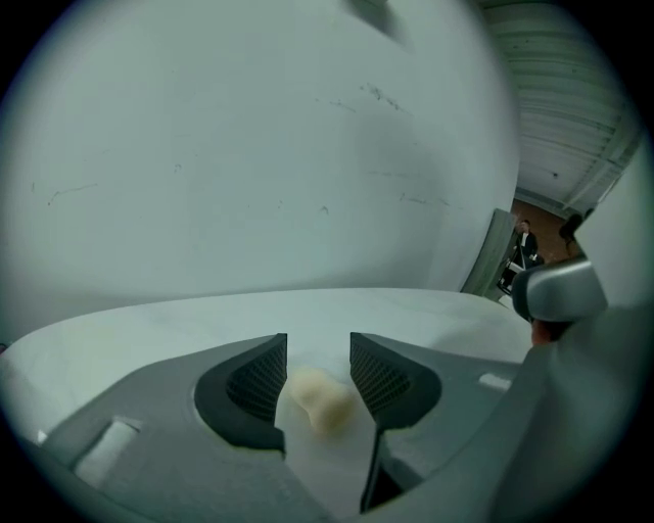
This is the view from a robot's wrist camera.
If I'm looking through this camera, how far away is the point at (226, 235)? (in cm) A rough figure will do. Tell me briefly. -> Approximately 17 cm.
I need to know if the sponge near (321, 400) is closer than 5 cm to the camera. -> nope
Which lies at a shorter distance from the camera: the point at (297, 274) or the point at (447, 227)? Tell me briefly. -> the point at (297, 274)
How far away does the point at (274, 231) sit from the point where this was shot? (in cm) A rough figure will do. Tell me briefly. -> It's roughly 19 cm from the lens.
What distance separates the sponge near (321, 400) from the point at (447, 227)? (in cm) A rough figure will do. Tell me briefly. -> 51 cm or so.
Work out how far the point at (466, 219) is from the camera's viewpoint. (in cm) A rough figure will do. Tell me briefly. -> I'd estimate 43 cm.
How far away from the viewer does the point at (453, 225) sit? (in cm) A rough figure will do. Tell me briefly. -> 40 cm.
